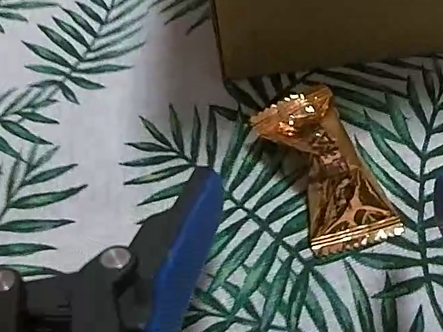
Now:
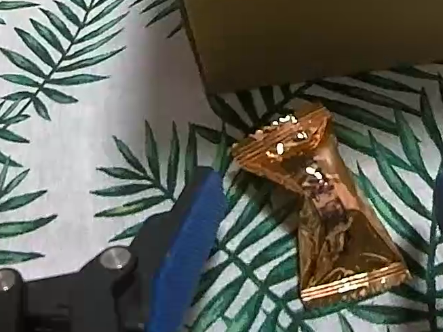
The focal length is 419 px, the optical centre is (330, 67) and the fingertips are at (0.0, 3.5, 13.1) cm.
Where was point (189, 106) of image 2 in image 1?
[208, 90]
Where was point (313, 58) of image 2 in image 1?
[317, 50]
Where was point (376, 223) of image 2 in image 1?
[373, 182]
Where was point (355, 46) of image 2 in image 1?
[353, 41]
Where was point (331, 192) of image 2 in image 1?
[337, 152]
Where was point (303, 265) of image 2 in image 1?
[313, 217]
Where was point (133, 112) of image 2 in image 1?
[157, 95]
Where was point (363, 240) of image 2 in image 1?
[363, 196]
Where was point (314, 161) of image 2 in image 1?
[321, 127]
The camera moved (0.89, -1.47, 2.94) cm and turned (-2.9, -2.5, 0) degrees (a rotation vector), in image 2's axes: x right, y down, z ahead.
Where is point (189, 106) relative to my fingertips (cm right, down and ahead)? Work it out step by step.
Match in image 1: (208, 90)
Lens distortion: small
Corrected for the turn = (208, 90) rotated by (2.9, 2.5, 0) degrees = (228, 69)
Shift in x = 228 - 189 = 39 px
Pixels from centre = 228 - 330 = -102 px
Depth = (focal length * move right - pixels from centre * move ahead) / shift = (419 * 0.89 - (-102) * 2.94) / 39 = (372.91 - (-299.88)) / 39 = 672.79 / 39 = 17.3 cm
Right of the camera: about -6.1 cm
Down from the camera: about 1.6 cm
From the fingertips = (right, down, depth) - fingertips = (-6.1, 1.6, 17.3) - (0.0, 3.5, 13.1) = (-6.1, -1.9, 4.2) cm
Is that point where the fingertips would close? no
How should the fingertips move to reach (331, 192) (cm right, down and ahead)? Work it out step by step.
Match in image 1: (337, 152)
Lens distortion: small
Corrected for the turn = (337, 152) rotated by (2.9, 2.5, 0) degrees = (355, 130)
Shift in y = 130 - 192 = -62 px
Pixels from centre = 130 - 67 = 63 px
Depth = (focal length * move down - pixels from centre * move ahead) / shift = (419 * (-1.47) - 63 * 2.94) / (-62) = (-615.93 - 185.22) / (-62) = -801.15 / (-62) = 12.9 cm
Right of the camera: about 0.1 cm
Down from the camera: about 4.0 cm
From the fingertips = (right, down, depth) - fingertips = (0.1, 4.0, 12.9) - (0.0, 3.5, 13.1) = (0.1, 0.5, -0.2) cm
Is that point where the fingertips would close? yes
